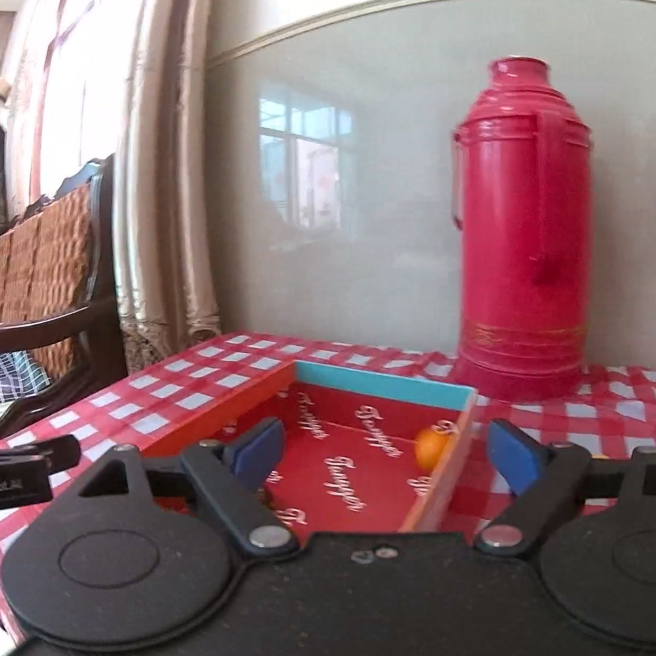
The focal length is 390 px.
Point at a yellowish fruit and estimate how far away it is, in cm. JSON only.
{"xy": [430, 443], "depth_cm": 27.0}
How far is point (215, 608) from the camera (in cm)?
3.8
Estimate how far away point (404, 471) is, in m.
0.281
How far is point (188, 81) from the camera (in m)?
0.528
